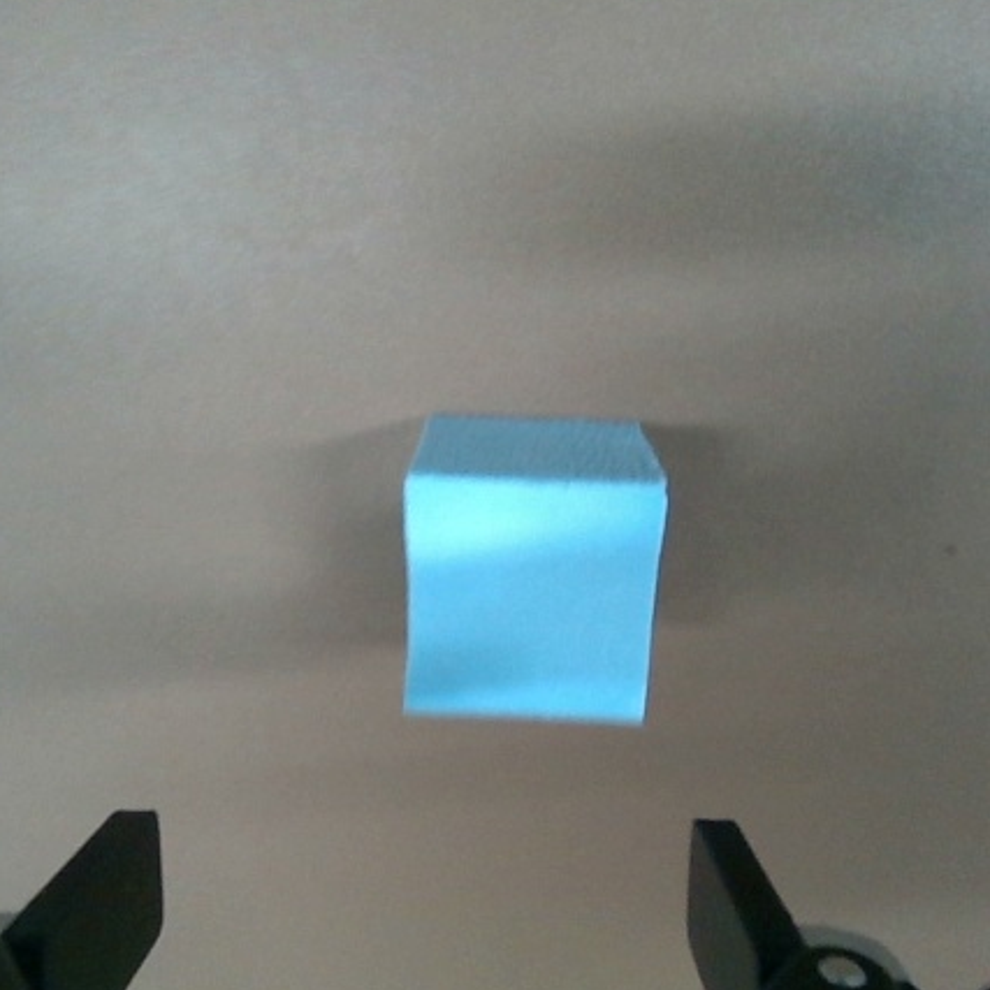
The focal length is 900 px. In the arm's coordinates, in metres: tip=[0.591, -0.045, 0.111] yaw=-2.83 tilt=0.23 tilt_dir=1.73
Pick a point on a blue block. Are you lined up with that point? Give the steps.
Blue block: pixel (534, 520)
Going straight down, the gripper lands at: (460, 623)
Error right in the picture ≈ 0.021 m
Error up in the picture ≈ 0.051 m
Picture right, in the arm's axes = (cos(yaw), sin(yaw)) = (cos(-2.83), sin(-2.83)) = (-0.952, -0.307)
Picture up, in the arm's axes = (-sin(yaw), cos(yaw)) = (0.307, -0.952)
Move = error right × picture right + error up × picture up = 0.021 × (-0.952, -0.307) + 0.051 × (0.307, -0.952) = (-0.004, -0.055) m
Goal = tip + move = (0.591, -0.045) + (-0.004, -0.055) = (0.587, -0.100) m
Distance to move = √((-0.004)² + (-0.055)²) = 0.055 m
Lined up (within 0.02 m)? 0.055 ≥ 0.02, so no
